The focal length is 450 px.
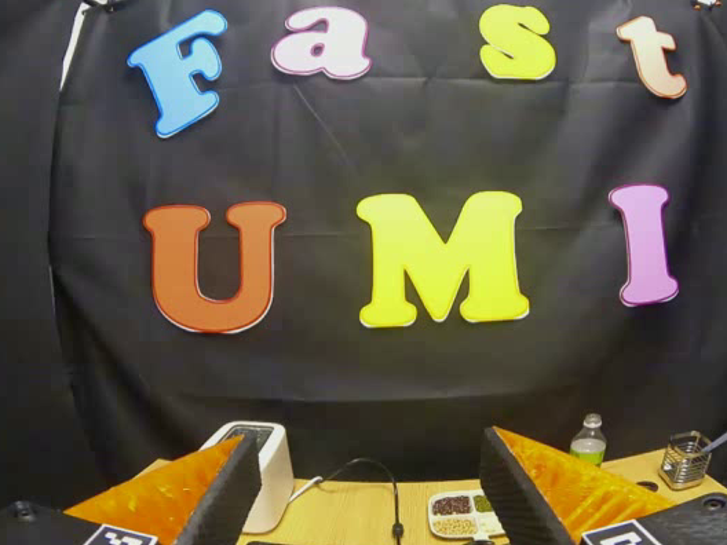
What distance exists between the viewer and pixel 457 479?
0.837 m

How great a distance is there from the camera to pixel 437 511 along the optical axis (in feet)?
2.086

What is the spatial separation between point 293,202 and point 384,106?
0.950 ft

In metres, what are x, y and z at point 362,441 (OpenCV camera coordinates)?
(-0.003, 0.394, 0.845)

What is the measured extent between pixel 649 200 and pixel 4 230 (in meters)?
1.390

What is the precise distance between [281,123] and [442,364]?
639 millimetres

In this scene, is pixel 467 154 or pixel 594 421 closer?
pixel 594 421

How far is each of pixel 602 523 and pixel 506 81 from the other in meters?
0.945

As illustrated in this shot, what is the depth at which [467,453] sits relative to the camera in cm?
83.8

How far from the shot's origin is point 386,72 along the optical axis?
830mm

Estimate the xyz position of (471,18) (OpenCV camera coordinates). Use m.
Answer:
(0.242, -0.648, 0.818)

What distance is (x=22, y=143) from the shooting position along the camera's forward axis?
73.2 centimetres

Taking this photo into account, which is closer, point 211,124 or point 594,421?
point 594,421

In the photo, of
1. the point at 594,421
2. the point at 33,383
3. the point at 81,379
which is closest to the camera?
the point at 594,421

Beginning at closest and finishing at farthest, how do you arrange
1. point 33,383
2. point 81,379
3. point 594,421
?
point 594,421 → point 33,383 → point 81,379

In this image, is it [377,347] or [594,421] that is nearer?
[594,421]

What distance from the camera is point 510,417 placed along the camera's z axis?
83.5cm

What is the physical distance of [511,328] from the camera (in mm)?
834

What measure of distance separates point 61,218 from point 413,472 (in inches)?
40.37

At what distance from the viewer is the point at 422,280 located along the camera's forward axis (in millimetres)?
841

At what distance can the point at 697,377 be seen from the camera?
2.599ft

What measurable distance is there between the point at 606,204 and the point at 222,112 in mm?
847

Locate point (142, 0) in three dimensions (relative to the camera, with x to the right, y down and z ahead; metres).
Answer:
(-0.601, -0.809, 0.849)
